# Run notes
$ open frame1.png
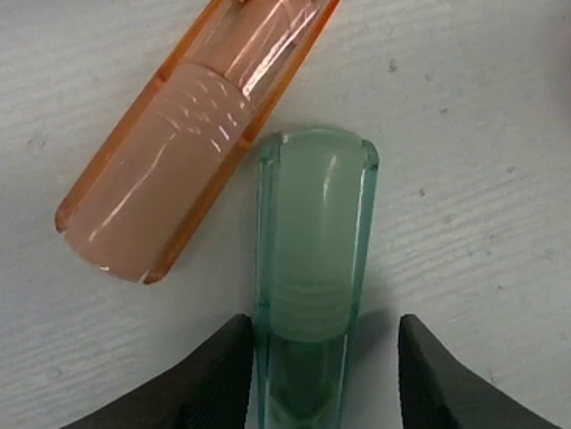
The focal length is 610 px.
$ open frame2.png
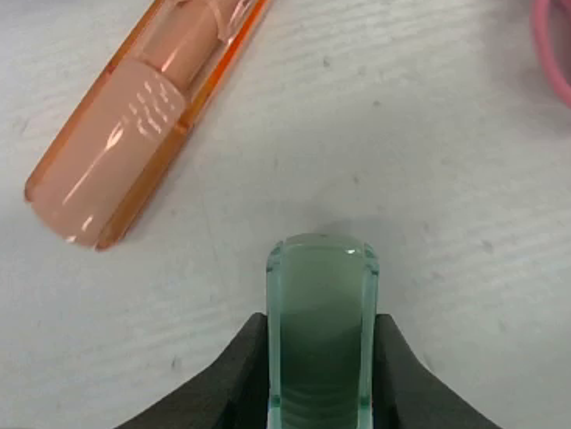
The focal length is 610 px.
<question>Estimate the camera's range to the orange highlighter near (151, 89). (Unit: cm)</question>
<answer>15.2</answer>
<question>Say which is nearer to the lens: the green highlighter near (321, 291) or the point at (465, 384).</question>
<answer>green highlighter near (321, 291)</answer>
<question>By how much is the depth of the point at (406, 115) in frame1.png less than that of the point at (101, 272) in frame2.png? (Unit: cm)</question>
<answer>2.8</answer>
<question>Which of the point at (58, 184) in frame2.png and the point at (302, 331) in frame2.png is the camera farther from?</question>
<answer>point at (58, 184) in frame2.png</answer>
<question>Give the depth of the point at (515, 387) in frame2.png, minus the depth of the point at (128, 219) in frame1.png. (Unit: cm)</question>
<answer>3.4</answer>
